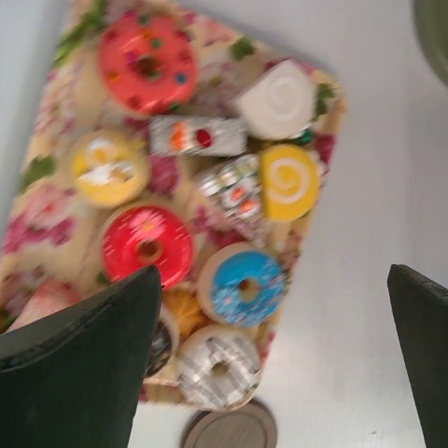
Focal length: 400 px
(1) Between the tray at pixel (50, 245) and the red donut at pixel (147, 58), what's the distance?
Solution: About 14.9 centimetres.
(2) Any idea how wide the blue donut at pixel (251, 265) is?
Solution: About 5.9 centimetres.
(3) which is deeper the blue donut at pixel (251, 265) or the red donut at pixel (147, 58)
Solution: The blue donut.
